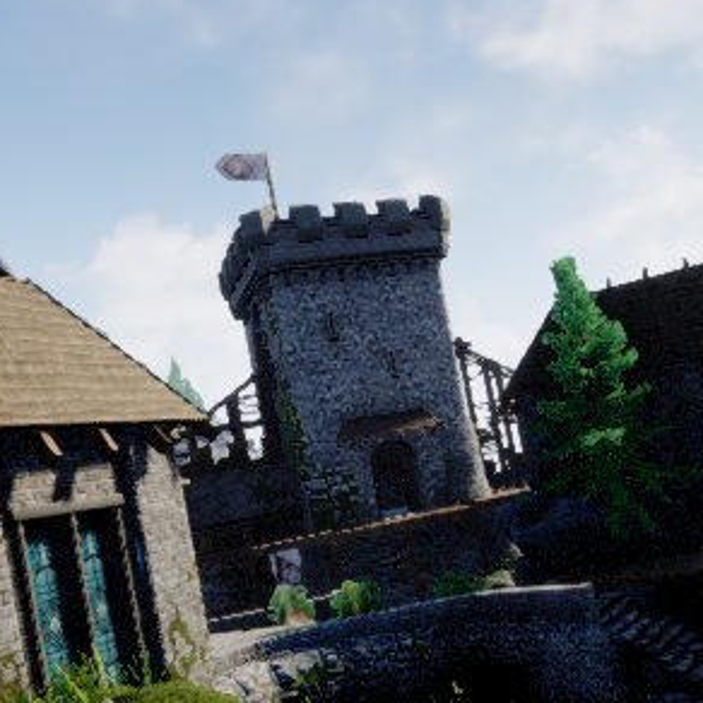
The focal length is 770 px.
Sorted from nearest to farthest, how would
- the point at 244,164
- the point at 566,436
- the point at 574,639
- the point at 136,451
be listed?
the point at 136,451, the point at 574,639, the point at 566,436, the point at 244,164

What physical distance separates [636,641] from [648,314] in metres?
12.9

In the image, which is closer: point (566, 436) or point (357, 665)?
point (357, 665)

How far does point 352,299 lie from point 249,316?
8.32 metres

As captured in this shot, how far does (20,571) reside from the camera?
1190 cm

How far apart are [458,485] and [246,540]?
1226 cm

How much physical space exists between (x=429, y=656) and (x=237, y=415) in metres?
26.5

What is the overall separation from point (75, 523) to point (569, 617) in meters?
11.4

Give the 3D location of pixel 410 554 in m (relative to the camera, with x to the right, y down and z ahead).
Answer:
(3.01, 10.40, 37.77)

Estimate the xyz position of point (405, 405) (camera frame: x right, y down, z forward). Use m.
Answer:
(3.04, 3.21, 42.38)

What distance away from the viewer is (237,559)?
36946 millimetres

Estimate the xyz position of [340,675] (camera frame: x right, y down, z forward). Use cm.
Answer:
(-26, 794, 1790)

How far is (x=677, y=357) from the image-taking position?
24.8m

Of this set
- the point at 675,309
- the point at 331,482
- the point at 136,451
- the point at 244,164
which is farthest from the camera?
the point at 244,164

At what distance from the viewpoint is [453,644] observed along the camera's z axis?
18.5m

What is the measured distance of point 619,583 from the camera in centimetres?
1978

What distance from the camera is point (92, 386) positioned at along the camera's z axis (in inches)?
560

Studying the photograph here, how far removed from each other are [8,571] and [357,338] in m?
31.6

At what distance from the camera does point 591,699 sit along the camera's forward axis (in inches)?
641

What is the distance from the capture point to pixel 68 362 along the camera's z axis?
14.4 meters

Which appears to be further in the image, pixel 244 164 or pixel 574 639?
pixel 244 164
